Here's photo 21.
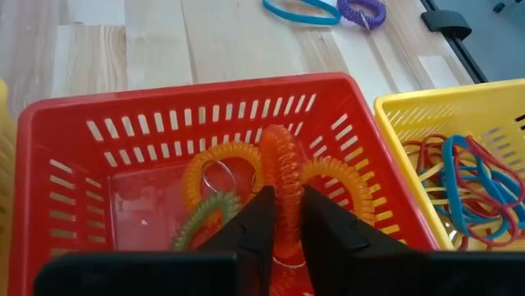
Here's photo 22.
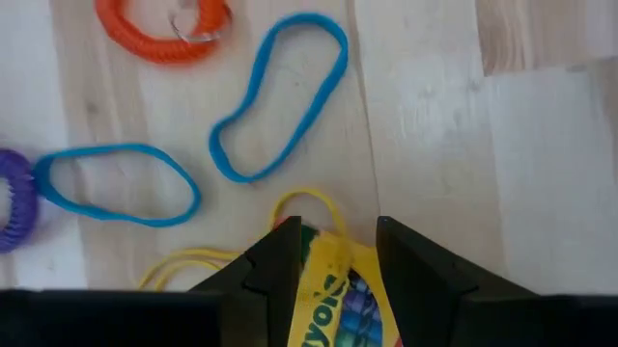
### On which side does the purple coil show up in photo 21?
right

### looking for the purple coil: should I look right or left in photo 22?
left

